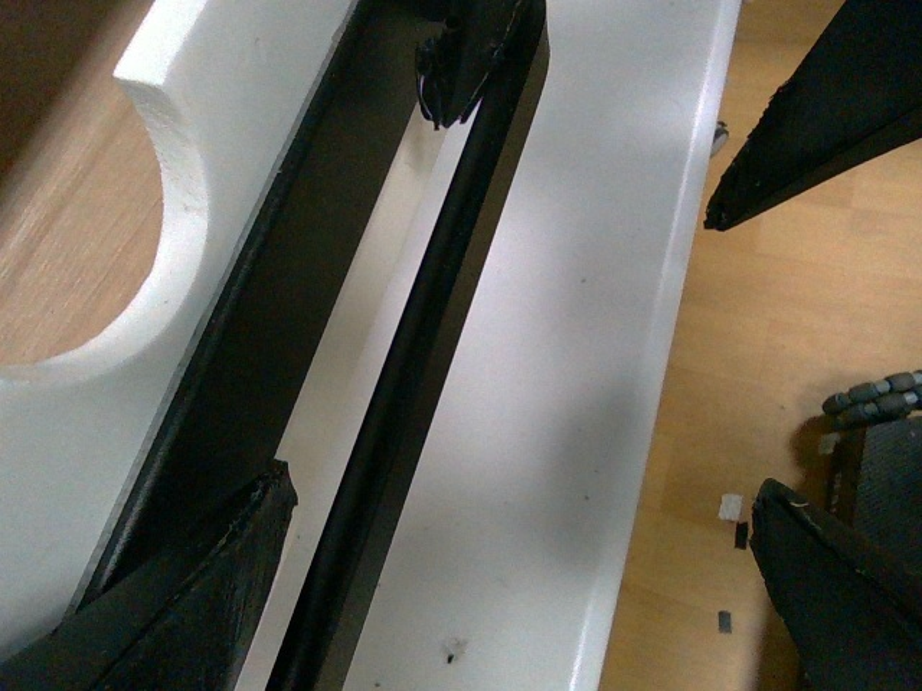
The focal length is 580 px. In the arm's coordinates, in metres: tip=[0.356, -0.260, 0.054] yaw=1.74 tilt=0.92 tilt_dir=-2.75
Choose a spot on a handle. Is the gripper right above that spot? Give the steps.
Handle: pixel (412, 376)
Spot straight below the gripper: (575, 532)
Gap right in the image ~ -0.016 m
Gap up in the image ~ 0.016 m
Image right, in the arm's axes = (cos(yaw), sin(yaw)) = (cos(1.74), sin(1.74)) = (-0.168, 0.986)
Image up, in the arm's axes = (-sin(yaw), cos(yaw)) = (-0.986, -0.168)
Move = gap right * image right + gap up * image up = -0.016 * (-0.168, 0.986) + 0.016 * (-0.986, -0.168) = (-0.013, -0.018) m
New position = tip + move = (0.356, -0.260) + (-0.013, -0.018) = (0.343, -0.278) m
Distance to move = sqrt((-0.013)**2 + (-0.018)**2) = 0.022 m
Lined up (within 0.02 m)? 0.022 >= 0.02, so no
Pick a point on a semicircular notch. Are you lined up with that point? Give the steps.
Semicircular notch: pixel (101, 245)
Spot straight below the gripper: (575, 532)
Gap right in the image ~ -0.143 m
Gap up in the image ~ 0.084 m
Image right, in the arm's axes = (cos(yaw), sin(yaw)) = (cos(1.74), sin(1.74)) = (-0.168, 0.986)
Image up, in the arm's axes = (-sin(yaw), cos(yaw)) = (-0.986, -0.168)
Move = gap right * image right + gap up * image up = -0.143 * (-0.168, 0.986) + 0.084 * (-0.986, -0.168) = (-0.059, -0.155) m
New position = tip + move = (0.356, -0.260) + (-0.059, -0.155) = (0.297, -0.415) m
Distance to move = sqrt((-0.059)**2 + (-0.155)**2) = 0.166 m
Lined up (within 0.02 m)? 0.166 >= 0.02, so no
